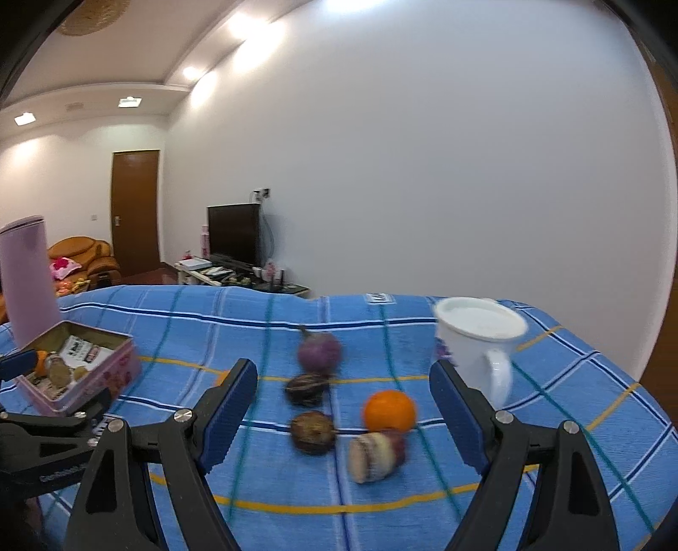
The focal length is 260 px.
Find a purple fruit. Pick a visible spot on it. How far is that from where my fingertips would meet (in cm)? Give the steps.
Where the fingertips would meet: at (344, 363), depth ≈ 12.9 cm
Purple fruit: at (318, 354), depth ≈ 27.7 cm
Forward = object depth − fingertip depth = 27.7 − 12.9 = 14.8 cm
Right of the fingertips ≈ -2.7 cm
Down from the fingertips ≈ 3.2 cm
Straight-line distance = √(forward² + right² + down²) = √(14.8² + (-2.7)² + 3.2²) = 15.4 cm
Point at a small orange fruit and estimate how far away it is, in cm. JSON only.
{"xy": [387, 408], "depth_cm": 20.3}
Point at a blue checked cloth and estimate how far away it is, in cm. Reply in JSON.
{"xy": [279, 498], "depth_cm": 13.9}
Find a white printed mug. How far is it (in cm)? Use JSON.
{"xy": [479, 333], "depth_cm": 20.2}
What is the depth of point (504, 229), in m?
0.931
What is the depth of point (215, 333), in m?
0.323
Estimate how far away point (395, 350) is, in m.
0.323
